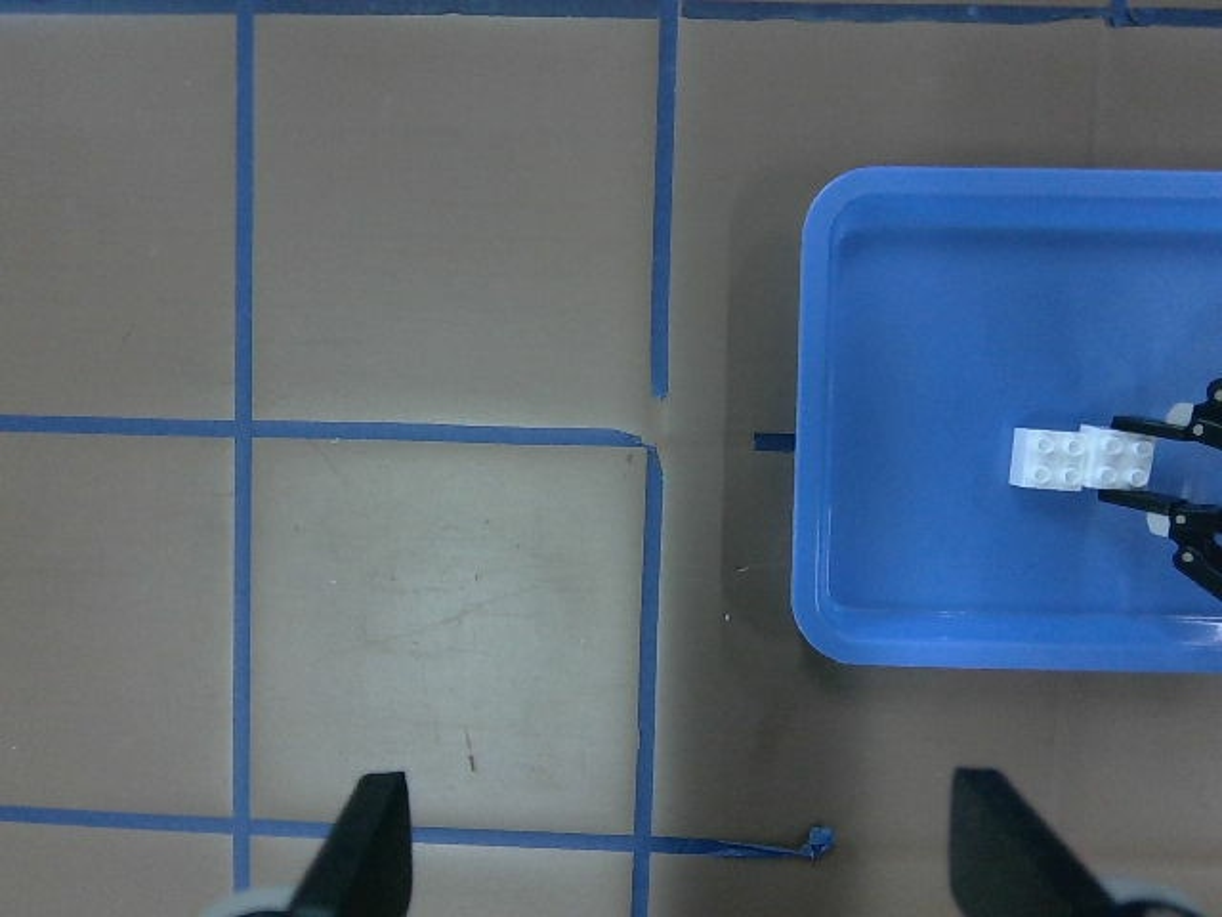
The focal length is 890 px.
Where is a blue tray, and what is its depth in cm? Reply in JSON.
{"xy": [982, 304], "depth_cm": 49.7}
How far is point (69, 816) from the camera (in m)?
0.537
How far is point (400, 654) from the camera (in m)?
0.524
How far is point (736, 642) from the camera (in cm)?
51.5
